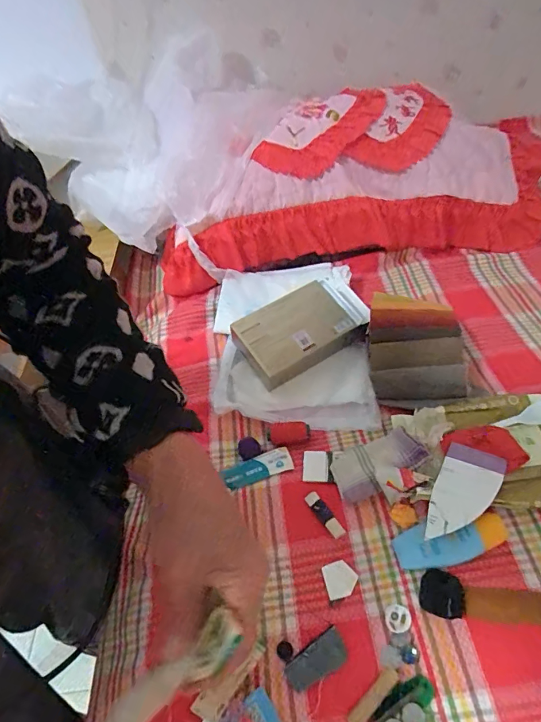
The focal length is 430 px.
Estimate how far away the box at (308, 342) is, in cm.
61.5
